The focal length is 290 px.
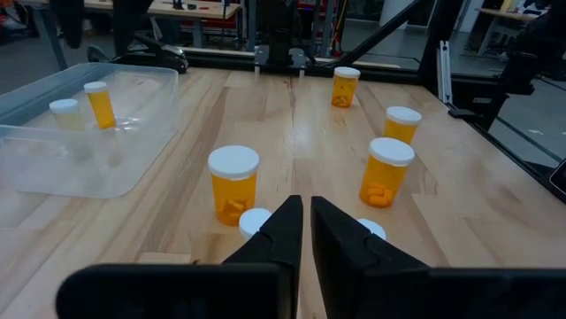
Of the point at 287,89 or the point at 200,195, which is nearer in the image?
the point at 200,195

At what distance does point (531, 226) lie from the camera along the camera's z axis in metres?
0.321

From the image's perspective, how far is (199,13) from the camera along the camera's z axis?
79.91 inches

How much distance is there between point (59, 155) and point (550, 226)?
1.722 feet

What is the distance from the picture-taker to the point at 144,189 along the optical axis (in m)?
0.320

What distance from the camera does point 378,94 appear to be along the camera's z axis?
664 mm

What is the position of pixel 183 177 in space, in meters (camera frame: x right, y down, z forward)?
(-0.122, 0.018, 0.343)

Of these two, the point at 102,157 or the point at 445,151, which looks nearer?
the point at 102,157

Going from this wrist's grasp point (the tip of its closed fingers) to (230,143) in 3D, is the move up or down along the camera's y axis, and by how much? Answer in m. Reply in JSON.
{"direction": "up", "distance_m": 0.048}

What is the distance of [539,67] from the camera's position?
66.8 centimetres

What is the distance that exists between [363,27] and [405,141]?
188.98 inches

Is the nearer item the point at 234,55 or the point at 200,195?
the point at 200,195

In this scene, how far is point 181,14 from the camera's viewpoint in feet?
6.661

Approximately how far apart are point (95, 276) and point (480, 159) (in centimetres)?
52.0

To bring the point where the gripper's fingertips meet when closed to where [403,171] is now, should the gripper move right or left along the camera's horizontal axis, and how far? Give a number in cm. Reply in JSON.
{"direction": "right", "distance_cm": 11.4}

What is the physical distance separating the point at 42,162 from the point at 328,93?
52.1 cm

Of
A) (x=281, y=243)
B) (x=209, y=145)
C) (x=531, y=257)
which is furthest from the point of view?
(x=209, y=145)

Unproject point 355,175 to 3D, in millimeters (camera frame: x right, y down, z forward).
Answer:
(92, 16, 378)

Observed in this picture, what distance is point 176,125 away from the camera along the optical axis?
1.465ft

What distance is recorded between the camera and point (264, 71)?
28.68 inches

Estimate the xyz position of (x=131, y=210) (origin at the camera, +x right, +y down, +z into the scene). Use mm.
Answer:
(-157, 49, 290)

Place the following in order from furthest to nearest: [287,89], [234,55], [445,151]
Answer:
[234,55]
[287,89]
[445,151]

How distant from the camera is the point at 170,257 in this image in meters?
0.248

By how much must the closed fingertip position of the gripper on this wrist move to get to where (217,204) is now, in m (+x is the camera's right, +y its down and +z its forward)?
(-0.077, 0.022, 0.173)

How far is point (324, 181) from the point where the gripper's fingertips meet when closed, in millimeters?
256

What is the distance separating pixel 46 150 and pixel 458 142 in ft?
1.849

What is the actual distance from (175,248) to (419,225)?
9.82 inches
